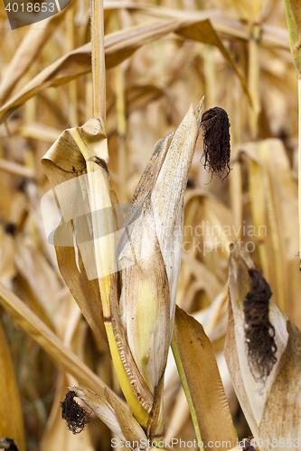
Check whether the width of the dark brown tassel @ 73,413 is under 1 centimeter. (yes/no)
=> no
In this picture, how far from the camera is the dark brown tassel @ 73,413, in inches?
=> 19.8 inches
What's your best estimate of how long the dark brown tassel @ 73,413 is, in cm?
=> 3.8 centimeters
